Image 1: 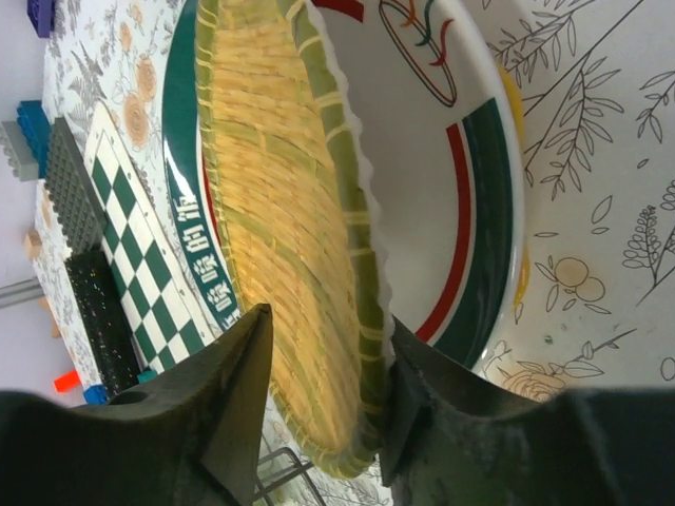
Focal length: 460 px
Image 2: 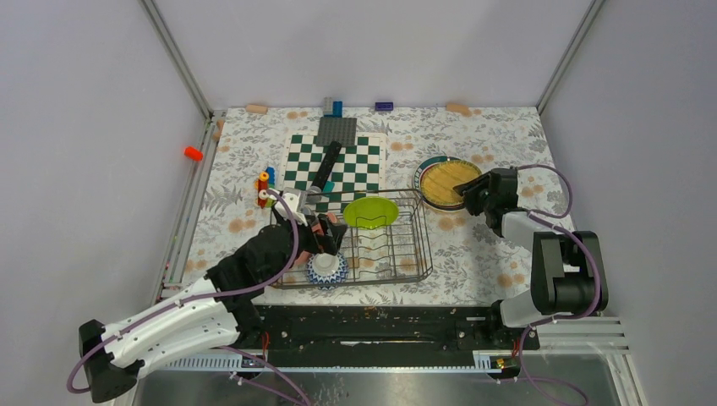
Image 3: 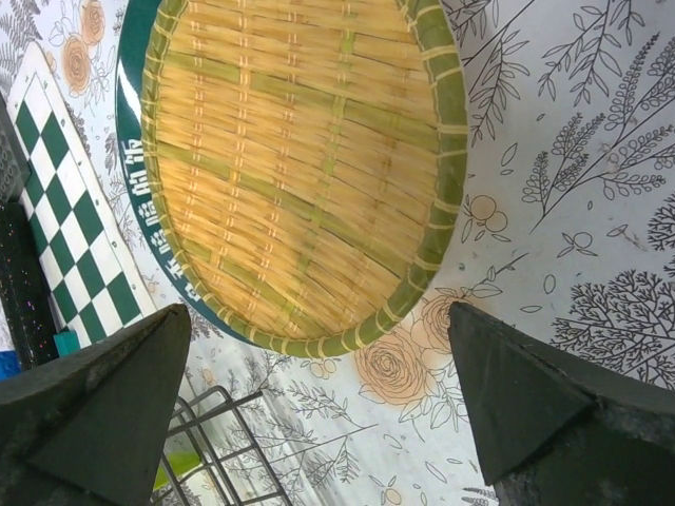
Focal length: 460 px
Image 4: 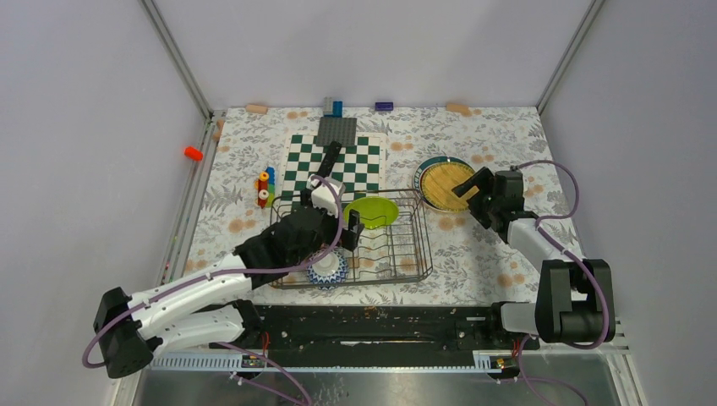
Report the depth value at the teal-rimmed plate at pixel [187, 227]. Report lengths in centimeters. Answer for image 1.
Around 25.6 cm.
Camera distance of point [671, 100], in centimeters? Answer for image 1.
I'd say 11.8 cm.
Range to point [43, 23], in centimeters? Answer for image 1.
Its depth is about 40.5 cm.
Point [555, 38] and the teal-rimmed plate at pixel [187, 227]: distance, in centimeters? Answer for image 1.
approx 19.8 cm
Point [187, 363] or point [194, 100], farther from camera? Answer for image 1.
Farther: point [194, 100]
